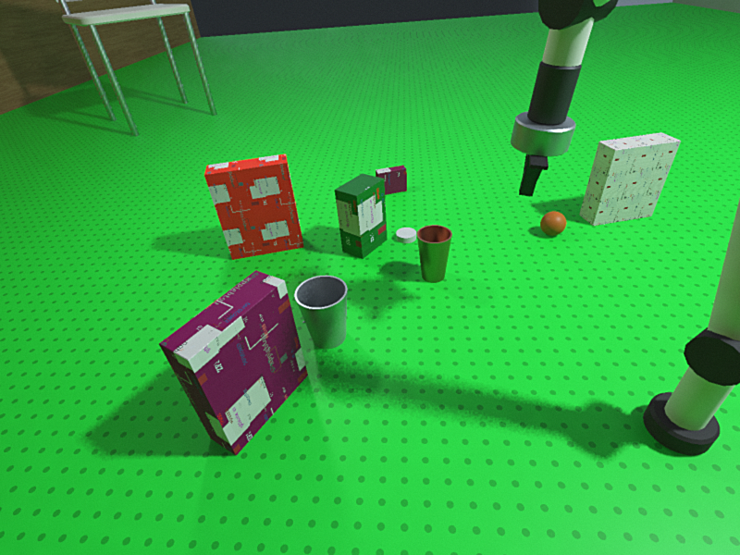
The camera is separated from the box at (393,178) by 47.1in.
Out of the spot at pixel (673,447) and the spot at pixel (314,355), closest to the camera is the spot at pixel (673,447).
Between the box at (393,178) and the spot at pixel (540,215), the distance is 16.3in.
The front-to-back separation from the cup at (434,252) back to the spot at pixel (175,234) is 12.0in.
Measured in 3D, the distance from the spot at pixel (314,355) to the cup at (434,252) is 12.1in.
Looking through the camera, the spot at pixel (202,151) is about 64.7in away.
Looking at the spot at pixel (540,215) and the spot at pixel (677,406), what sits nearer the lens is the spot at pixel (677,406).
The vector from the spot at pixel (202,151) to the spot at pixel (723,406) has a length of 67.8in.
